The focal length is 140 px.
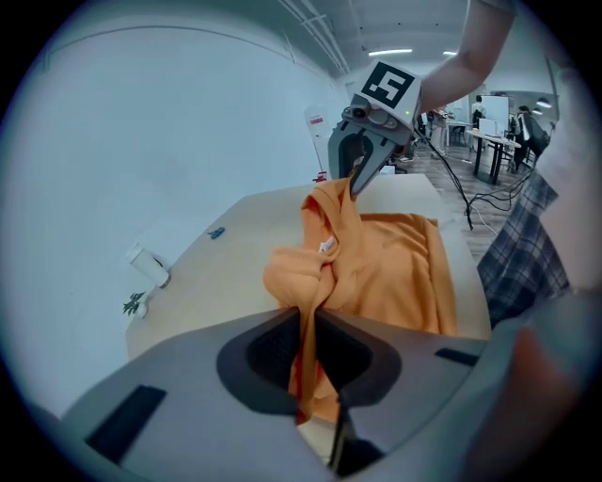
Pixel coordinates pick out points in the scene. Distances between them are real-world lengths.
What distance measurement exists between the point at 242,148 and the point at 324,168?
151.5 centimetres

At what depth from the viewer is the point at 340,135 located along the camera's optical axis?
7.36 inches

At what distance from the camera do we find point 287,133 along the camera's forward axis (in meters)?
1.288

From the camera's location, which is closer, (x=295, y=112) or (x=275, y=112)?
(x=275, y=112)

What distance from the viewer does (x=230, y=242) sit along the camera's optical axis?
0.488 m

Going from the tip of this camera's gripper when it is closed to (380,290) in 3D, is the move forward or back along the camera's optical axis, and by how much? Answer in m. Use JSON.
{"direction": "forward", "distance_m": 0.095}

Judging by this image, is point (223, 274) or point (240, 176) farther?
point (240, 176)

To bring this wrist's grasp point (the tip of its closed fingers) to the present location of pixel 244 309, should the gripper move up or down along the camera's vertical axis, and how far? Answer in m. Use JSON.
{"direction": "down", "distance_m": 0.088}

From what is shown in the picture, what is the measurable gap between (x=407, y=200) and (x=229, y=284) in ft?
1.831

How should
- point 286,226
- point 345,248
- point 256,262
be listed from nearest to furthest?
point 345,248, point 256,262, point 286,226

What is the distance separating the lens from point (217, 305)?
0.289 meters

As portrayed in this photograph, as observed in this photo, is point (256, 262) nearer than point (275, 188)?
Yes

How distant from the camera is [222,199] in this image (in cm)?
76.1

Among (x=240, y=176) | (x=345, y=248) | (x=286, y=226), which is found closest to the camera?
(x=345, y=248)

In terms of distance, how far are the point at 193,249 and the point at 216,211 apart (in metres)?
0.269

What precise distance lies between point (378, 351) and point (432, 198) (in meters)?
0.500

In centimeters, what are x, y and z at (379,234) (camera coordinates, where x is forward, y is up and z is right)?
(29.2, 1.2, 16.7)

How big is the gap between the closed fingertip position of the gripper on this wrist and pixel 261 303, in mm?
193

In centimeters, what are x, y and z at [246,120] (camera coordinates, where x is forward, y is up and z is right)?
(83.3, 89.4, -42.4)

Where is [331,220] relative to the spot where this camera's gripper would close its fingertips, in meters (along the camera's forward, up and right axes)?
(0.042, 0.075, 0.022)

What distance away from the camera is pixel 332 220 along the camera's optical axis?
15.2 centimetres

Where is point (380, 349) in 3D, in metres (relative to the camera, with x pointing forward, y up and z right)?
(0.049, -0.048, 0.033)

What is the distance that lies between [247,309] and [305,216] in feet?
0.741

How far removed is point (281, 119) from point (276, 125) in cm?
17.2

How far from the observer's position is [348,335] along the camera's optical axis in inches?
2.59

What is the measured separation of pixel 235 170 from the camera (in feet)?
2.691

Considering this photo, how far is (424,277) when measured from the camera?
7.32 inches
